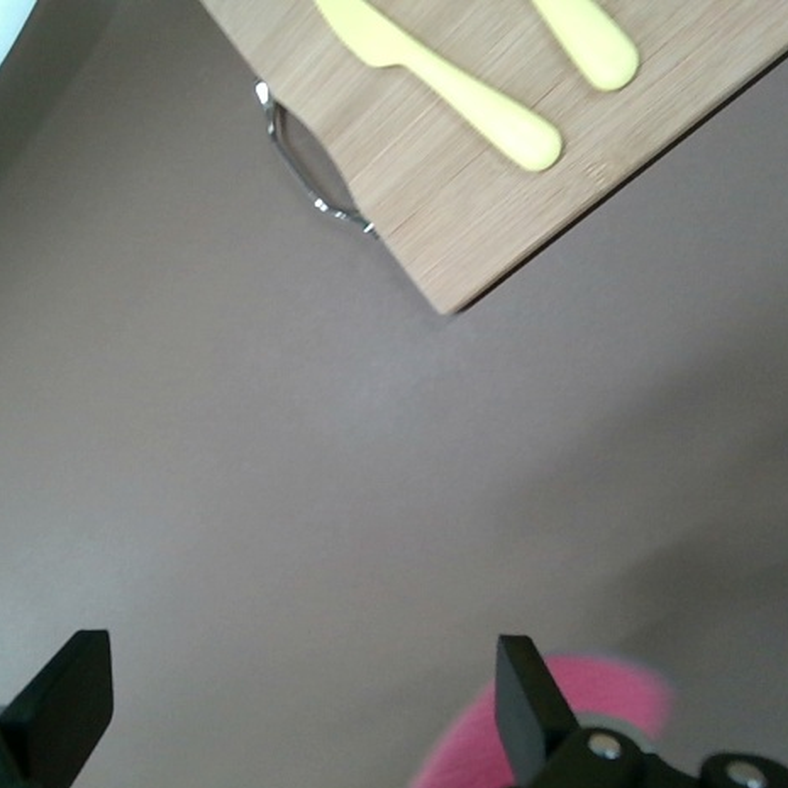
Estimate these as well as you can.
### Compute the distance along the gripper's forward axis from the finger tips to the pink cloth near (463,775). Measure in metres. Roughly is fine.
~0.10 metres

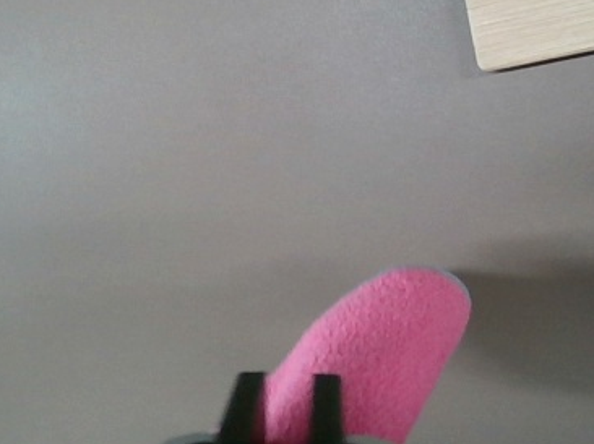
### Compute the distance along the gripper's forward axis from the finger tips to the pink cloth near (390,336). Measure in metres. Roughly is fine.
~0.02 metres

